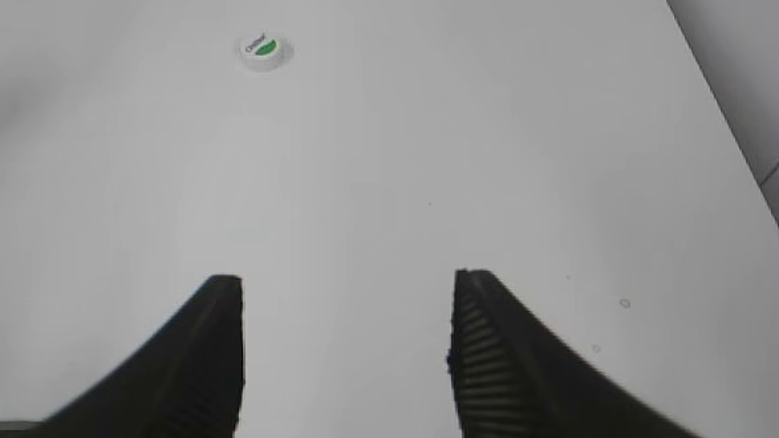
the cap seen at (262, 48) lateral displacement - 5.7 centimetres left
the cap seen at (262, 48) distance to camera - 46.9 centimetres
